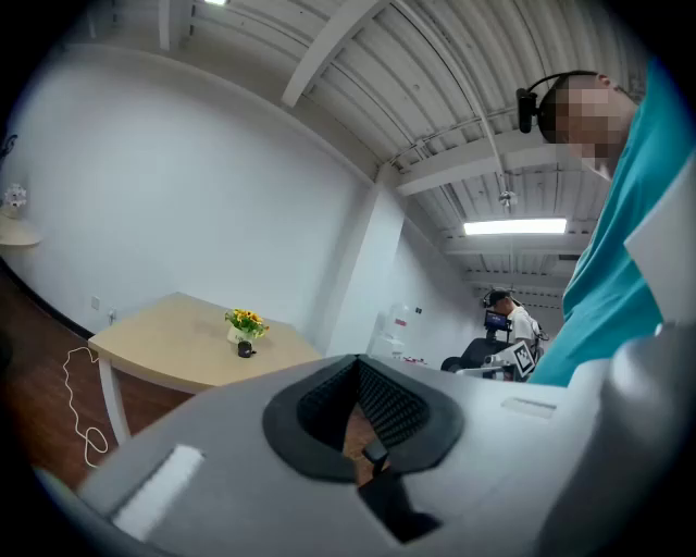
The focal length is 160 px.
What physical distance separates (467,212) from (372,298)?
2.095 metres

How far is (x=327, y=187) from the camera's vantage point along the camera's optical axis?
1.590m

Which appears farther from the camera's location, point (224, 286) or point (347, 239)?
point (347, 239)

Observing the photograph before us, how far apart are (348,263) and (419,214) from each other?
166.5cm

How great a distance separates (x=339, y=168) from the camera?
165.4cm

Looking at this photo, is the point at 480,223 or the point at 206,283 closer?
the point at 206,283

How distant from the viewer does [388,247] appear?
184.9 centimetres

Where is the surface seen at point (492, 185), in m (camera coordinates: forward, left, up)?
(1.529, -1.782, 1.166)

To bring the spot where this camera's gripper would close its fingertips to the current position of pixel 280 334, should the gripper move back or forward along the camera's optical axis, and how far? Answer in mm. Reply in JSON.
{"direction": "forward", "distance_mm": 952}

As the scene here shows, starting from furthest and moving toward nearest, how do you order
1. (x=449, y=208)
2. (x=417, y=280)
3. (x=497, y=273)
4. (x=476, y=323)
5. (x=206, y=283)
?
(x=476, y=323) → (x=497, y=273) → (x=417, y=280) → (x=449, y=208) → (x=206, y=283)

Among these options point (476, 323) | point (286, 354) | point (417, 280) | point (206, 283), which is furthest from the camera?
point (476, 323)

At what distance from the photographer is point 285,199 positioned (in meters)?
1.346

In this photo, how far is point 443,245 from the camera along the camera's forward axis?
10.093ft

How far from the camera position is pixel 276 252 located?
1.347 meters

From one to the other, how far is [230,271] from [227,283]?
3.78 inches

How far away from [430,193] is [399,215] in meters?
0.757

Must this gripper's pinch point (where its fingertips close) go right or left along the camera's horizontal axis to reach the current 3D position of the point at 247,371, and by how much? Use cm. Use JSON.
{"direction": "left", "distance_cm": 39.7}

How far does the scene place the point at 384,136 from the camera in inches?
59.39

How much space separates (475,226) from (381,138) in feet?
4.924

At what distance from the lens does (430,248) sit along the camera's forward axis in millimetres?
2957

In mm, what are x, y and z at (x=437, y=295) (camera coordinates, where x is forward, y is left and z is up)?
(3264, -1859, -378)

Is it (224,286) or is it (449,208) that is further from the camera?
(449,208)

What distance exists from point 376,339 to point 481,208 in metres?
2.423

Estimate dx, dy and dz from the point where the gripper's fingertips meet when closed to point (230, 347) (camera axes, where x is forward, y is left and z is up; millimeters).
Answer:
(493, 543, -258)

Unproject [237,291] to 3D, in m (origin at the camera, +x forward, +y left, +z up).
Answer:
(1.166, 0.905, -0.107)

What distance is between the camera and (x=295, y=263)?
1.458 meters

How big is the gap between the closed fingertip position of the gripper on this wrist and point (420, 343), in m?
3.445
